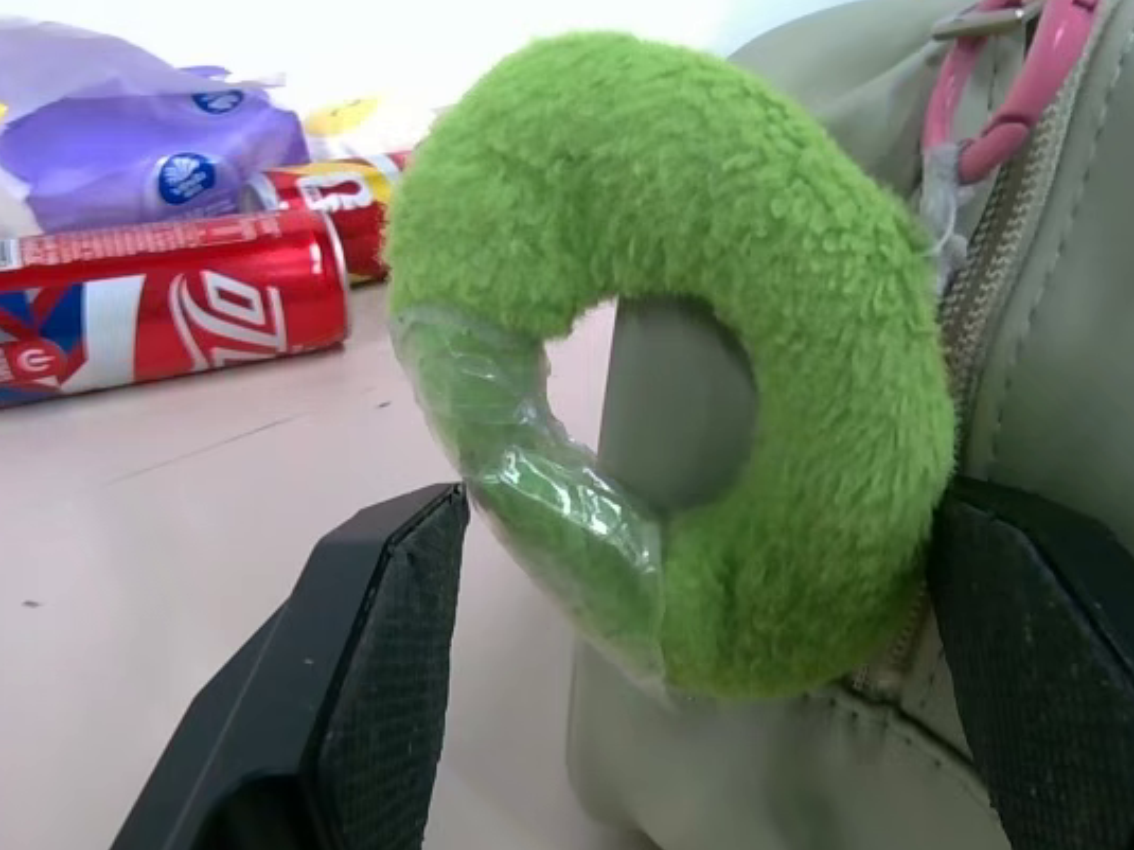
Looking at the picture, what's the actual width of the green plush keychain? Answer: 7.5 centimeters
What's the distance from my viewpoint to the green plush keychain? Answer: 8.9 centimeters
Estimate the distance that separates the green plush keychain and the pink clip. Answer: 4.2 centimeters
